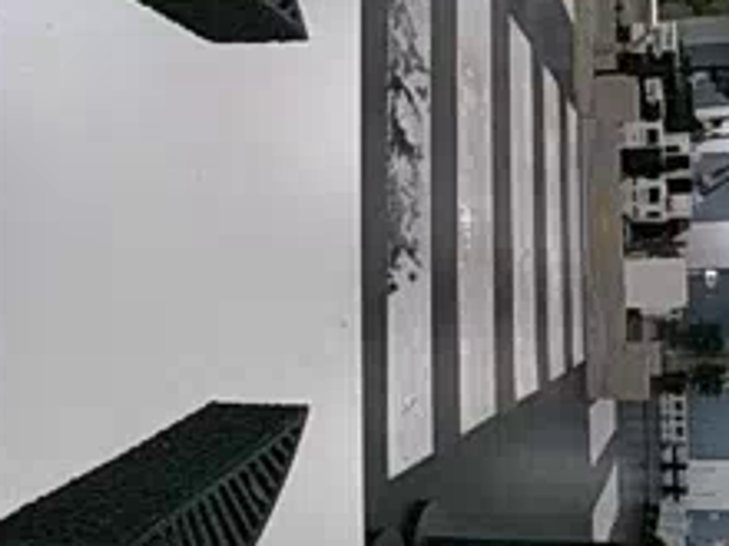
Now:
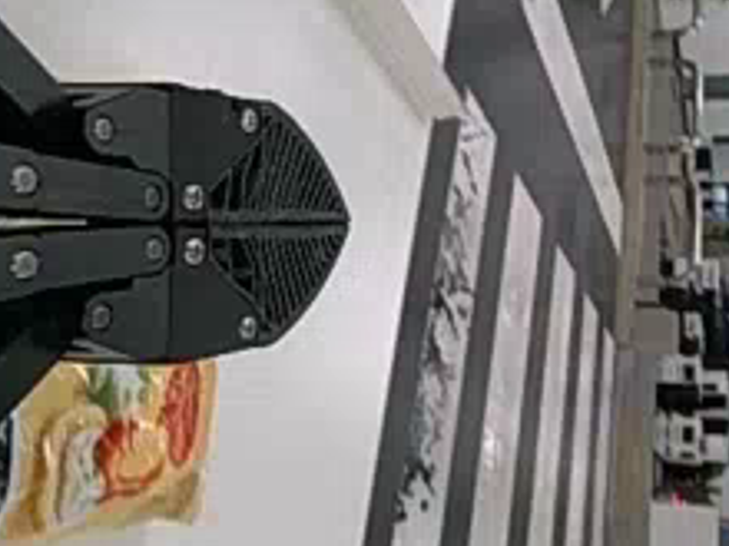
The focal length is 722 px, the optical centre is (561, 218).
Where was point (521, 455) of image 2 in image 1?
[497, 224]
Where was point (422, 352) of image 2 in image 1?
[387, 135]
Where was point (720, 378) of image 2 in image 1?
[682, 140]
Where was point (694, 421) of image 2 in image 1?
[659, 183]
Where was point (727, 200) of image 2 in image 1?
out of view
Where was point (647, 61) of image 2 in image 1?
out of view
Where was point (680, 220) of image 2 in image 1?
out of view
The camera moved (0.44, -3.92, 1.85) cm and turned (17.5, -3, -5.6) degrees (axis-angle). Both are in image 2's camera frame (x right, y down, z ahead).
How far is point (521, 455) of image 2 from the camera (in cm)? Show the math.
In image 1: (497, 224)
Lens distortion: small
With the camera's turn undone = (497, 224) rotated by (-17.5, 3, 5.6) degrees = (521, 447)
Parallax in y = 447 − 455 = -8 px, too small to triangulate
Depth by eye ≈ 363.1 cm
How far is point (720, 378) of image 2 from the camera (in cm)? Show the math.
In image 1: (682, 140)
Lens distortion: small
With the camera's turn undone = (682, 140) rotated by (-17.5, 3, 5.6) degrees = (720, 377)
Parallax in y = 377 − 378 = -1 px, too small to triangulate
Depth by eye ≈ 982.1 cm
